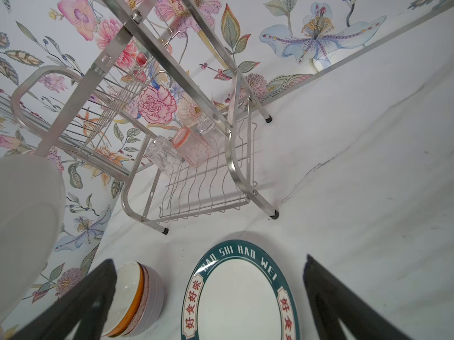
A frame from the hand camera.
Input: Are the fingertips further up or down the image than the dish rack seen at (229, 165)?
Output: In the image, the fingertips appear further down.
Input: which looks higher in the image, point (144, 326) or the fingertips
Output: In the image, the fingertips appear higher than point (144, 326).
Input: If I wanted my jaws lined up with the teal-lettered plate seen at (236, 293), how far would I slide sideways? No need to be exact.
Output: The lateral shift required before the jaws line up with the teal-lettered plate seen at (236, 293) is 5 cm to the right.
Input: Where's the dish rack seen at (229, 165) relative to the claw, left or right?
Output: Measured against the claw, the dish rack seen at (229, 165) lies right.
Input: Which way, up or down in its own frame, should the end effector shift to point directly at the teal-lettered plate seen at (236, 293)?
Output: In the gripper's frame, pointing straight at the teal-lettered plate seen at (236, 293) requires the gripper to move down.
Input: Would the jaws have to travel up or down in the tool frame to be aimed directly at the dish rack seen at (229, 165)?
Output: For pointing at the dish rack seen at (229, 165), the required vertical shift in the gripper's frame is down.
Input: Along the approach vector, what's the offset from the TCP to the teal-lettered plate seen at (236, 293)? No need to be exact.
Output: The axial distance from the jaws to the teal-lettered plate seen at (236, 293) is 12 cm.
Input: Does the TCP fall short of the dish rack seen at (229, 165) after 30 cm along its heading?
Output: nope
